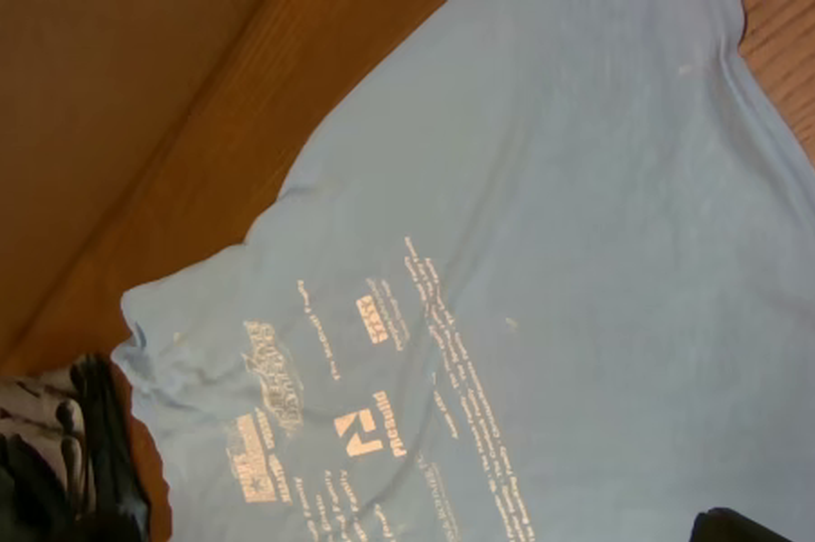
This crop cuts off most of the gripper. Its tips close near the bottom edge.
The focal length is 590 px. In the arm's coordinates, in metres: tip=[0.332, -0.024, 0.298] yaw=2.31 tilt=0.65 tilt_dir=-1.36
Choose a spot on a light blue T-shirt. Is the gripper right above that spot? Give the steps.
Light blue T-shirt: at (537, 342)
Spot straight below the gripper: (697, 332)
Gap right in the picture ≈ -0.102 m
Gap up in the picture ≈ -0.015 m
Picture right, in the arm's axes = (cos(yaw), sin(yaw)) = (cos(2.31), sin(2.31)) = (-0.674, 0.739)
Picture up, in the arm's axes = (-sin(yaw), cos(yaw)) = (-0.739, -0.674)
Move = gap right · picture right + gap up · picture up = -0.102 · (-0.674, 0.739) + (-0.015) · (-0.739, -0.674) = (0.080, -0.065) m
Target = tip + move = (0.332, -0.024) + (0.080, -0.065) = (0.412, -0.089) m
Distance to move = √(0.080² + (-0.065)²) = 0.103 m
Lined up (within 0.02 m)? 0.103 ≥ 0.02, so no
